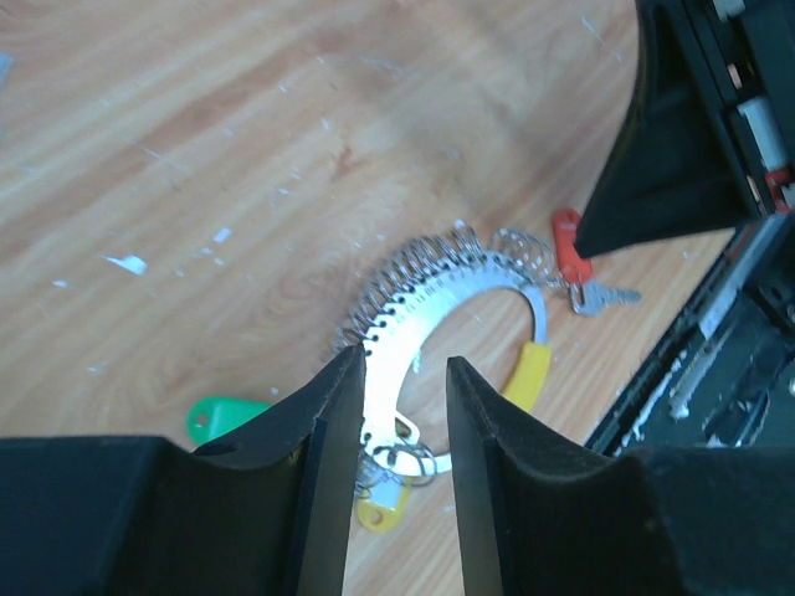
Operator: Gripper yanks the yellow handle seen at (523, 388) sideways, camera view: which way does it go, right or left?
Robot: left
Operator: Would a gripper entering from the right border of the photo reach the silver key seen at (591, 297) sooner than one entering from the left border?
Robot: yes
